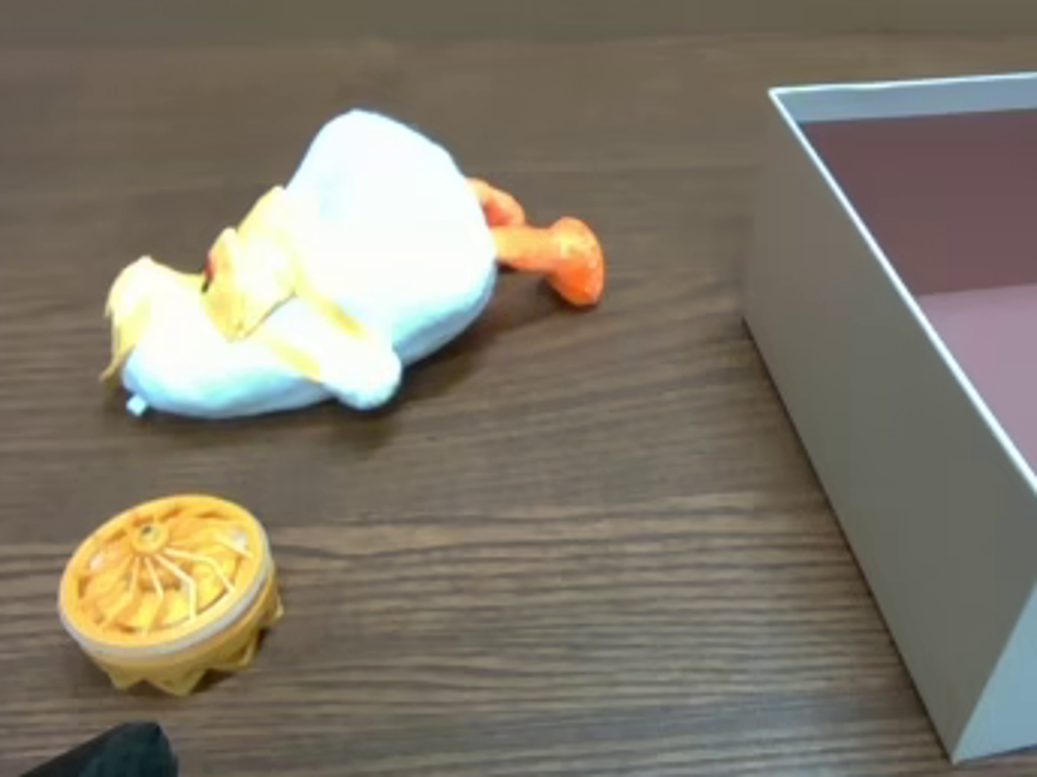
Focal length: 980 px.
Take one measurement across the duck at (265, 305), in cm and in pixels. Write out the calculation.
Actual size ≈ 15.0 cm
Edges: (109, 381), (503, 192)
Apparent size = √((503 - 109)² + (381 - 192)²) = 437 px
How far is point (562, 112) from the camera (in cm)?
50.2
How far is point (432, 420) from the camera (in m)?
0.332
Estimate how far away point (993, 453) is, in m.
0.208
